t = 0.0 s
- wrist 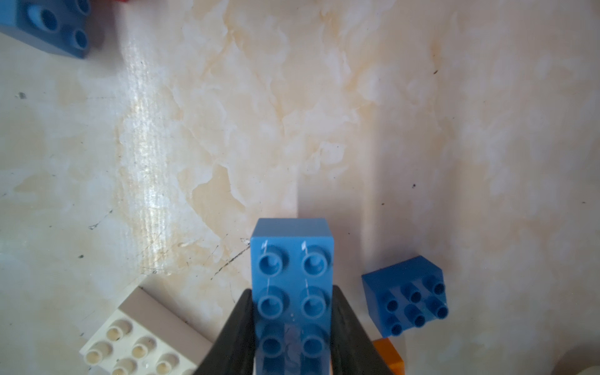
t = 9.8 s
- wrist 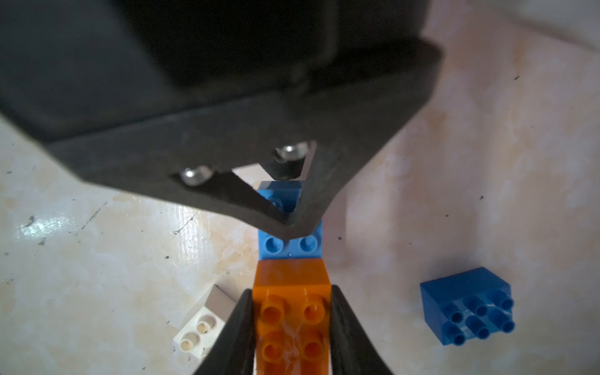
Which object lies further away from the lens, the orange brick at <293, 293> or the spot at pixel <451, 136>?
the spot at pixel <451, 136>
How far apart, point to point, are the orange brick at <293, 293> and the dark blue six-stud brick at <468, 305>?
5.2 inches
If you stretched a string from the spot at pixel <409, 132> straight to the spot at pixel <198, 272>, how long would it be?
6.6 inches
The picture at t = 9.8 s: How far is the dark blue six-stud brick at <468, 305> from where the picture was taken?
5.5 inches
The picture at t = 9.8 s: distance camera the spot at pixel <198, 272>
5.7 inches
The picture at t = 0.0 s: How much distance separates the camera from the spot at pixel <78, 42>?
4.2 inches
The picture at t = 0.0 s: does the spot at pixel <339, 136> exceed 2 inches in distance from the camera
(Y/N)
Y
